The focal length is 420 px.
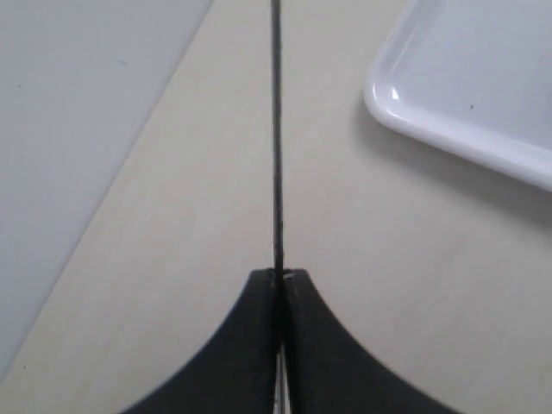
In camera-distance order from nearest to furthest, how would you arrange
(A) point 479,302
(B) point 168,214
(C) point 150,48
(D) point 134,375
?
(A) point 479,302
(D) point 134,375
(B) point 168,214
(C) point 150,48

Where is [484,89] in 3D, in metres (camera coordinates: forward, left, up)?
(0.218, -0.107, 0.050)

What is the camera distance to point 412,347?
0.659 ft

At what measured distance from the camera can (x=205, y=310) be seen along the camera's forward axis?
27.7 centimetres

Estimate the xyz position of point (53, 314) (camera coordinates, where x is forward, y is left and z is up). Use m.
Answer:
(0.369, 0.189, -0.109)

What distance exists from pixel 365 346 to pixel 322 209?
0.258ft

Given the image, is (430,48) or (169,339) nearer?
(430,48)

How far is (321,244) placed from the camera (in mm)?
245

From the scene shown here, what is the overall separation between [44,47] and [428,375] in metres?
0.321

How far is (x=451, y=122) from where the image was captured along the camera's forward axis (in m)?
0.221

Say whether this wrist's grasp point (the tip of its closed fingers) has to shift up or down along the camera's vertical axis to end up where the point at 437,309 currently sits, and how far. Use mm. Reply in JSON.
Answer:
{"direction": "down", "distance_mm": 25}

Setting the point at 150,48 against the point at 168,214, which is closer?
the point at 168,214

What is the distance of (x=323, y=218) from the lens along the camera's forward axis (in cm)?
24.9

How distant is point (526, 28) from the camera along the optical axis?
21.5 centimetres

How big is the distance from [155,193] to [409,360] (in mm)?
226

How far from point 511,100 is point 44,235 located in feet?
1.178

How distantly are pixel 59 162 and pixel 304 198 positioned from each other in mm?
215

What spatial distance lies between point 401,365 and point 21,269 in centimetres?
32.0

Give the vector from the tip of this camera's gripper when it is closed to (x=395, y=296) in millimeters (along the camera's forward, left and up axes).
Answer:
(93, -59, -22)

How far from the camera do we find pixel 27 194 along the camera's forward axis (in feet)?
1.126

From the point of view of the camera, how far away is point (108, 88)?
351mm

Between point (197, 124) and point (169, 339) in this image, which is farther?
point (197, 124)

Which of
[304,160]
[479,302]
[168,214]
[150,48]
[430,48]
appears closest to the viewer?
[479,302]

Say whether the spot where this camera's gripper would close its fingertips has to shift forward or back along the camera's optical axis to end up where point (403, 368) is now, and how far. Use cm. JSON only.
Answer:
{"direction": "forward", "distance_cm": 8.1}

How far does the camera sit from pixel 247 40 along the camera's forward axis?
0.338 metres

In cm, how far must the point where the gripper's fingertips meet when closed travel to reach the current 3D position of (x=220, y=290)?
16.4

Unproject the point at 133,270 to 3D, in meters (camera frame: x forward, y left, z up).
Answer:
(0.329, 0.109, -0.064)
